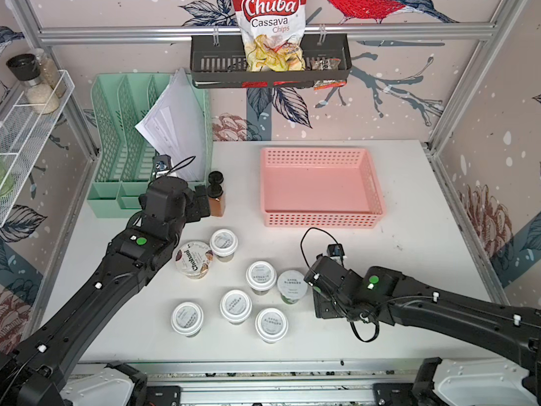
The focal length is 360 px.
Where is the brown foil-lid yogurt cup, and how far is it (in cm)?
(194, 259), 91.3 cm
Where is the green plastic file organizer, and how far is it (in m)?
(121, 151), 1.232 m
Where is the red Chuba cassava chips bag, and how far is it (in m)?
(271, 44), 0.869 m
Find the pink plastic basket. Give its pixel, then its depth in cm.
(304, 187), 113.5 cm
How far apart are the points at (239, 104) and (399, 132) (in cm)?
56.1
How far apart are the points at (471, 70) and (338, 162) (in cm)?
45.2
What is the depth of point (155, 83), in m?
1.076
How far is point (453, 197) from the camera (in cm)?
115.3
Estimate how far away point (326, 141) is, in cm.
125.2
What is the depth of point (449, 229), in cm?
103.1
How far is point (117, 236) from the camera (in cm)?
58.6
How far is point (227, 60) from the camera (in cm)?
95.6
